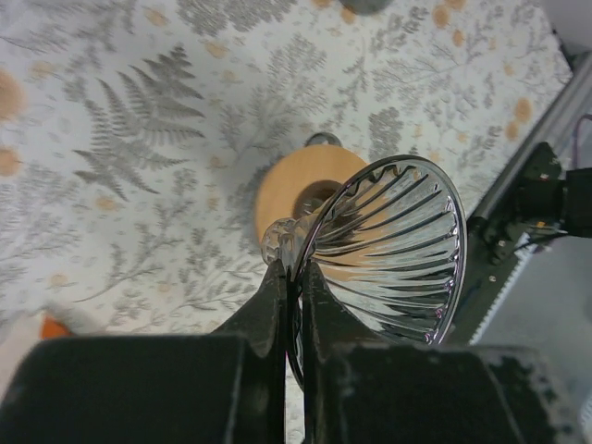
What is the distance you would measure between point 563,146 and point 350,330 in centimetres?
68.6

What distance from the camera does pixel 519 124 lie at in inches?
21.69

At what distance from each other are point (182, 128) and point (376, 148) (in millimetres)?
228

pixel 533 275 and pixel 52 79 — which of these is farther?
pixel 533 275

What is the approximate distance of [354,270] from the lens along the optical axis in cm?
19.5

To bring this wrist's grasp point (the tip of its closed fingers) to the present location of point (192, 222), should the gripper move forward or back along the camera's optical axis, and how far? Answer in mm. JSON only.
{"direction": "forward", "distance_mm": 214}

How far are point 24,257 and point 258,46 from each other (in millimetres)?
296

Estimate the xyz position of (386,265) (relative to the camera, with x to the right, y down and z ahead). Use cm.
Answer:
(4.5, 2.3, 19.4)

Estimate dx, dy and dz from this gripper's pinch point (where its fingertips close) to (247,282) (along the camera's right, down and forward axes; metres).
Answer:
(-0.056, 0.045, 0.243)

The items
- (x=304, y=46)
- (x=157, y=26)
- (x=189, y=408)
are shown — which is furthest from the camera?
(x=304, y=46)

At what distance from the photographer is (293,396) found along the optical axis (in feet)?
0.336

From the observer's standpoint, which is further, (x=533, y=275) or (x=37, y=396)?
(x=533, y=275)

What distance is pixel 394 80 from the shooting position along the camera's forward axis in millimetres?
450

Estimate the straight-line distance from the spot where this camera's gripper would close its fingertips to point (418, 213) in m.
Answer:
0.074

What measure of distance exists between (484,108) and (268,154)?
0.337 m

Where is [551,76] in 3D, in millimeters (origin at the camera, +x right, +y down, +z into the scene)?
(400, -235, 574)

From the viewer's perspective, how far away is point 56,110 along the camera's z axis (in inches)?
12.16

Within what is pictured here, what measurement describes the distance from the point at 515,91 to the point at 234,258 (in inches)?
19.13

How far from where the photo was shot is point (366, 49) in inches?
16.95

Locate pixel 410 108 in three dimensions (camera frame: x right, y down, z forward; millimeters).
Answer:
(139, -147, 463)

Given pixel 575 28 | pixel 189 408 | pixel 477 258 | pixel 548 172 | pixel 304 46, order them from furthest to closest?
pixel 575 28 → pixel 548 172 → pixel 477 258 → pixel 304 46 → pixel 189 408

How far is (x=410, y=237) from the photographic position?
191 mm

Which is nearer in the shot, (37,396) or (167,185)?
(37,396)

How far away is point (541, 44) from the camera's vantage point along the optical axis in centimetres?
55.9

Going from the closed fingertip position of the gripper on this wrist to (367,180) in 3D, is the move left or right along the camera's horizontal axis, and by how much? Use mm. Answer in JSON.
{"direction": "right", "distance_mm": 31}

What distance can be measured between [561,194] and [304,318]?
532 millimetres

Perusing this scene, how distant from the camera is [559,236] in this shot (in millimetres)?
569
